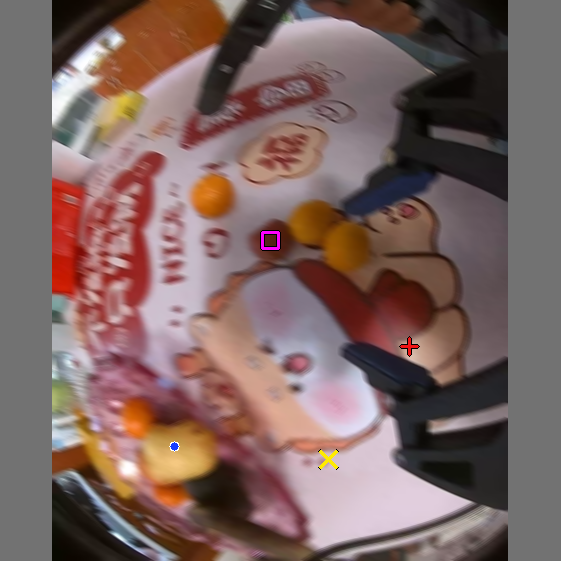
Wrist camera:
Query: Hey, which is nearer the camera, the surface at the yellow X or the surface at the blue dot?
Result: The surface at the blue dot.
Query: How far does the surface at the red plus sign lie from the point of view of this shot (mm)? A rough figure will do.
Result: ~142 mm.
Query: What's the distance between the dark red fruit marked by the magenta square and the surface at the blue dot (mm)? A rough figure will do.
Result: ~184 mm.
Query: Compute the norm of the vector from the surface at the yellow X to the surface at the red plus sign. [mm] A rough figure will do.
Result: ~125 mm.
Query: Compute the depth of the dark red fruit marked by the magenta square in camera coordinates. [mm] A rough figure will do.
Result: ~153 mm.
